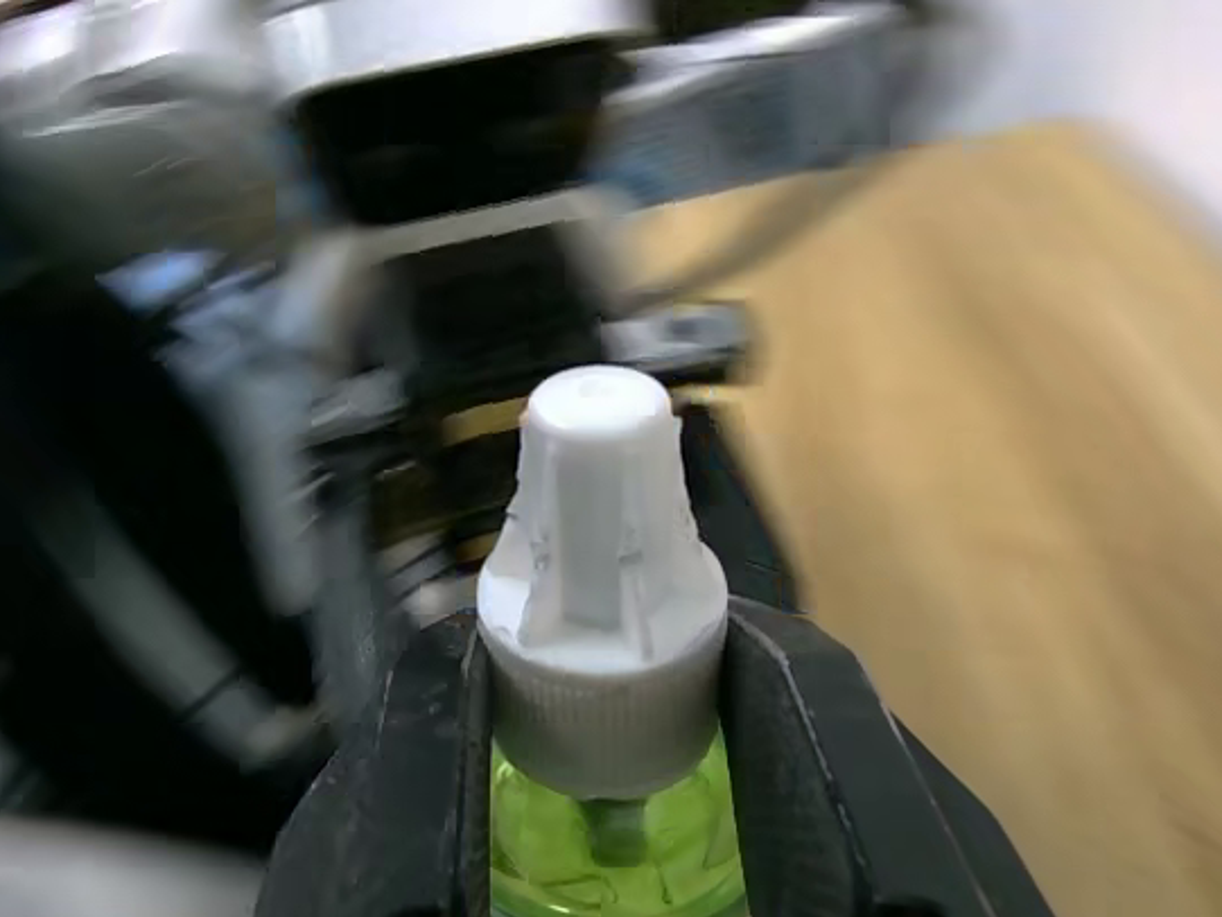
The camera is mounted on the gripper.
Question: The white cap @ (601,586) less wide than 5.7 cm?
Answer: yes

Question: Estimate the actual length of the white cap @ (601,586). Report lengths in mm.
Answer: 41 mm

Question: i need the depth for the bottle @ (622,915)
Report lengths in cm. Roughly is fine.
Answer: 9 cm

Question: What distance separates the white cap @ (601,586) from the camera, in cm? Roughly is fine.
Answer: 8 cm

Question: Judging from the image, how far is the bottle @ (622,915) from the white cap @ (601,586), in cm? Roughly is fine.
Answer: 4 cm

